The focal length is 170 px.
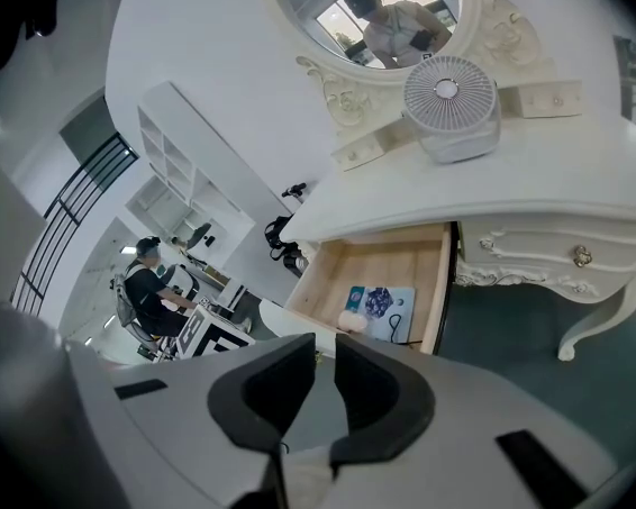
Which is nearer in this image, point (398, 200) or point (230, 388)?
point (230, 388)

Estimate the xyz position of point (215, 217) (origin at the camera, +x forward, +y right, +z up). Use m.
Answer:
(1.509, -1.000, 0.357)

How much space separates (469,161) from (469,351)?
747mm

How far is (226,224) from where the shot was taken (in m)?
1.566

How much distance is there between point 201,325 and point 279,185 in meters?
1.022

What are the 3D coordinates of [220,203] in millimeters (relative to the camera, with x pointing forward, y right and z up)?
(1522, -956, 492)

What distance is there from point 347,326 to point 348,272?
162 millimetres

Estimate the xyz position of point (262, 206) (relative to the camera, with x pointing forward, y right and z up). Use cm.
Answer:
(111.0, -37.9, 32.7)

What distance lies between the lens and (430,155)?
0.831 feet

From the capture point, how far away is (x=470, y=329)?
54.5 cm

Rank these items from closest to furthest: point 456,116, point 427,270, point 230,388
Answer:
1. point 230,388
2. point 456,116
3. point 427,270

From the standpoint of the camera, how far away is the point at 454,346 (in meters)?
0.555

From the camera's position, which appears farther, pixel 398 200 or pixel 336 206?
pixel 336 206

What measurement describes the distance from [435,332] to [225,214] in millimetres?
1810

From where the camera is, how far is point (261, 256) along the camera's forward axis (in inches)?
42.24

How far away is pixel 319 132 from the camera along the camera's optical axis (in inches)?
24.40

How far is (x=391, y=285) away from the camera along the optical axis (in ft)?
1.087

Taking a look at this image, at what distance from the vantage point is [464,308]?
61.1cm

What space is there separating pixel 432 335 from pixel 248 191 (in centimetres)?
118.1

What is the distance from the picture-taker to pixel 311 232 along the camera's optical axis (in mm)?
420

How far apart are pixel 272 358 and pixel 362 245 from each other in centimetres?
42.7

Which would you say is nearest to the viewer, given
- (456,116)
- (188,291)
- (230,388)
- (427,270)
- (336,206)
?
(230,388)

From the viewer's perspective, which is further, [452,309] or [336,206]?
[452,309]
